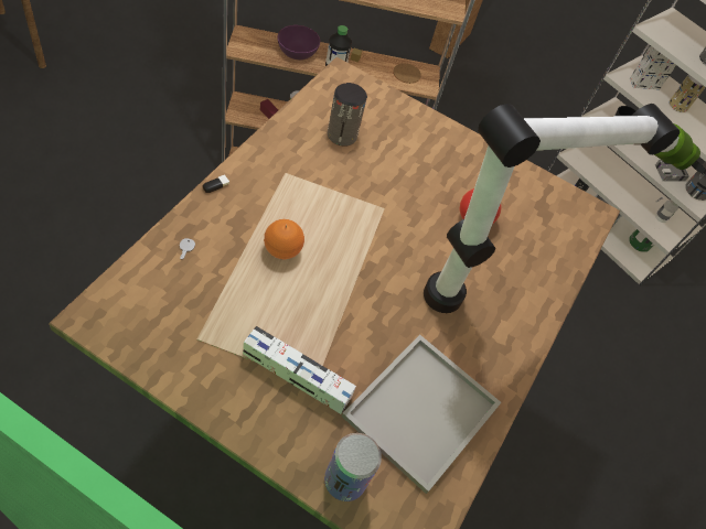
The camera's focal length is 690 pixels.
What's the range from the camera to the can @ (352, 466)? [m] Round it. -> Looks like 0.95 m.
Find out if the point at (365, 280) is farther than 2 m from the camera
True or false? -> False
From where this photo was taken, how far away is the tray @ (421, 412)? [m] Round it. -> Maybe 1.14 m.
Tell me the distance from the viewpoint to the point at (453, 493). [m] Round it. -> It's roughly 1.08 m from the lens.
